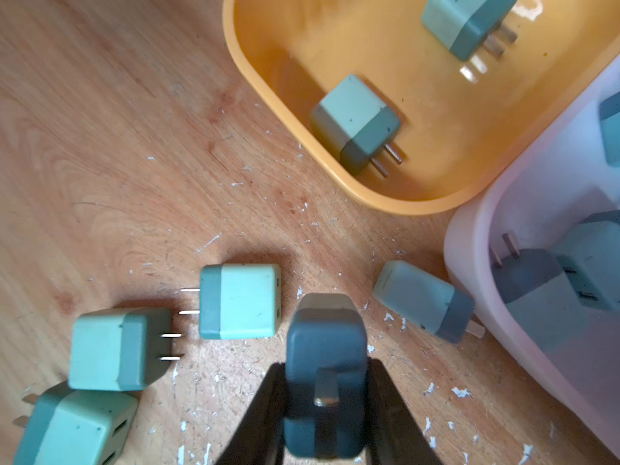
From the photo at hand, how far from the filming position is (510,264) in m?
0.15

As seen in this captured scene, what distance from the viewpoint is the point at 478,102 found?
0.592 ft

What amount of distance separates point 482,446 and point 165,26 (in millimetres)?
361

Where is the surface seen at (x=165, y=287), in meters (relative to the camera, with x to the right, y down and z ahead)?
(-0.100, 0.035, 0.188)

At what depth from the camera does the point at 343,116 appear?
0.16 meters

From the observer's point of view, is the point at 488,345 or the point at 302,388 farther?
the point at 488,345

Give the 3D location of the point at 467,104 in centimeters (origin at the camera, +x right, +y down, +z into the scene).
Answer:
(11.4, -8.7, 18.1)

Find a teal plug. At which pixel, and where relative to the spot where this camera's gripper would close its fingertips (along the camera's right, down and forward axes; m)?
(326,343), offset (-0.002, -0.018, -0.018)

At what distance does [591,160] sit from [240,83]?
259 millimetres

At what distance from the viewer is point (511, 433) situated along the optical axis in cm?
16.4

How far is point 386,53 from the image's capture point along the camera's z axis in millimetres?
190

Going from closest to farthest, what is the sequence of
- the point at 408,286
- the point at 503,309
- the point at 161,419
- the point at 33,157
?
the point at 503,309 < the point at 408,286 < the point at 161,419 < the point at 33,157

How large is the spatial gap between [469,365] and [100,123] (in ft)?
1.01

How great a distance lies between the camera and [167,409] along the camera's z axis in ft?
0.59

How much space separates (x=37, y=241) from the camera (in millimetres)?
197

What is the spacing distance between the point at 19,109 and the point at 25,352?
165 millimetres

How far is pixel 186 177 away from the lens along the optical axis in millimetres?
195

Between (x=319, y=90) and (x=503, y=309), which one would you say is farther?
(x=319, y=90)
